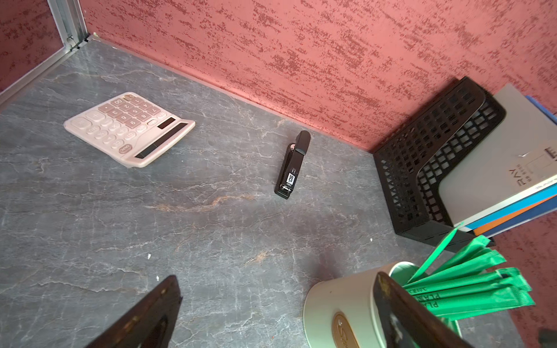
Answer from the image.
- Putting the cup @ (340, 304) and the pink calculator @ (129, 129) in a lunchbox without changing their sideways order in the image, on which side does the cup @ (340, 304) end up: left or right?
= right
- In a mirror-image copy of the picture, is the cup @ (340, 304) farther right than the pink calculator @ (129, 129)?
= no
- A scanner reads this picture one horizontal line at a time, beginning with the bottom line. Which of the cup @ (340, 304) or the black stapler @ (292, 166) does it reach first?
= the cup
